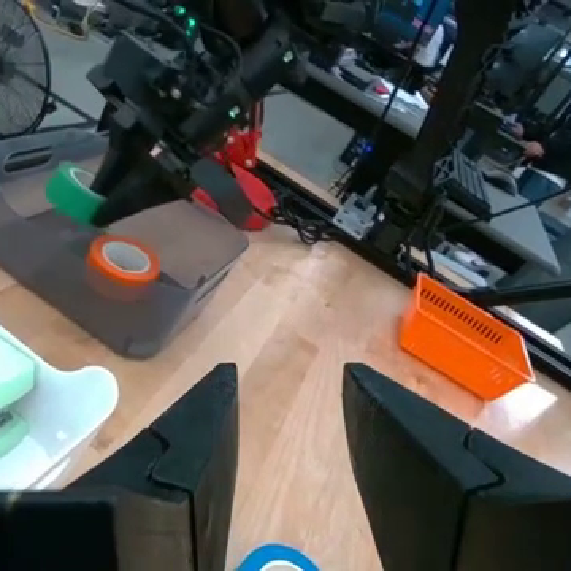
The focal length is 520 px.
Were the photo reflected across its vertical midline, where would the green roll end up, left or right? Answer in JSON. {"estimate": "right"}
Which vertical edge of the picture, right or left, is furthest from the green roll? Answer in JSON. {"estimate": "right"}
